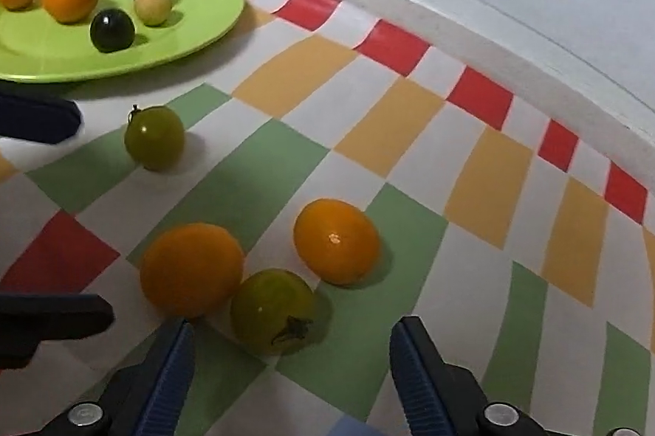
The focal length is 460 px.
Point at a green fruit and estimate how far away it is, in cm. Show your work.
Position in the image: (271, 311)
Edges: (230, 312), (314, 312)
Span in pixels = 314 - 230 = 84 px
True span: about 2.8 cm
Depth = focal length * true span / span in pixels = 460 * 2.8 / 84 = 15.3 cm
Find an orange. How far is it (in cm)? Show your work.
Position in the image: (337, 242)
Edges: (303, 208), (368, 272)
Span in pixels = sqrt((368 - 303)^2 + (272 - 208)^2) = 91 px
True span: about 3.5 cm
Depth = focal length * true span / span in pixels = 460 * 3.5 / 91 = 17.7 cm
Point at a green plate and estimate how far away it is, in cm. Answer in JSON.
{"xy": [9, 45], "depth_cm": 23.7}
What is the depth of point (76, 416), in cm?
7.0
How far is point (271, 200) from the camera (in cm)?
20.4
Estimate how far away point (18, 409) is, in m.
0.120
